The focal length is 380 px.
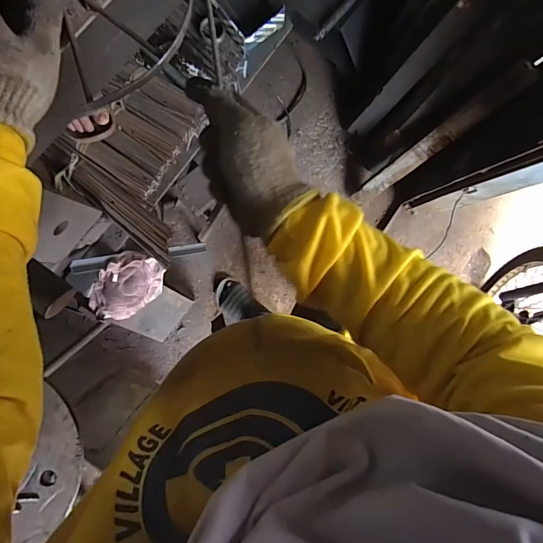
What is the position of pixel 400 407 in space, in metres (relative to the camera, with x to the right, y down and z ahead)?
(0.065, 0.068, 0.193)

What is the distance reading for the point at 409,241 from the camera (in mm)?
1385

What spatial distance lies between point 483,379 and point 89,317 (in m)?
0.972

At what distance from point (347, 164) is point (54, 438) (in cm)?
116.4

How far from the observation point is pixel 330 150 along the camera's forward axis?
1.306 meters

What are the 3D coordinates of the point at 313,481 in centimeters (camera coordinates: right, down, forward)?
(2.2, 10.3, 19.5)

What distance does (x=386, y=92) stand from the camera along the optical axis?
1.065 meters

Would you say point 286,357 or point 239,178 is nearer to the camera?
point 239,178

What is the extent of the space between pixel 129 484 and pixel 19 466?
9.0 centimetres

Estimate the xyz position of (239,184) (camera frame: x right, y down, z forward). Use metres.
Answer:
(-0.024, -0.068, 0.291)

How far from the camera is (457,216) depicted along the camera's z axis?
137.1 cm

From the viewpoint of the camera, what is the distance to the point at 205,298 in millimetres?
1313

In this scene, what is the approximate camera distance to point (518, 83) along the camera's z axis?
81.0 centimetres

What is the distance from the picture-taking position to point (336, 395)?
319 millimetres

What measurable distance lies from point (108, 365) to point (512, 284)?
132.0 cm

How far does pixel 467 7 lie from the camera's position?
789mm

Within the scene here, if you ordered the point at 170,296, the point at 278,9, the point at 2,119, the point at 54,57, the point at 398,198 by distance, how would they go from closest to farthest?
the point at 2,119, the point at 54,57, the point at 278,9, the point at 170,296, the point at 398,198

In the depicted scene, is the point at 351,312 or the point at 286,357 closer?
the point at 351,312

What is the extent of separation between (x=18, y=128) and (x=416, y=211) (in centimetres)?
118.9

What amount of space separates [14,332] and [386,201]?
1225 mm

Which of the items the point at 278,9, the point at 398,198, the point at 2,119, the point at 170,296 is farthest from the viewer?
the point at 398,198

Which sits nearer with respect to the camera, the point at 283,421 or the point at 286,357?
the point at 283,421

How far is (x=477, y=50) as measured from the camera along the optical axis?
0.822 m
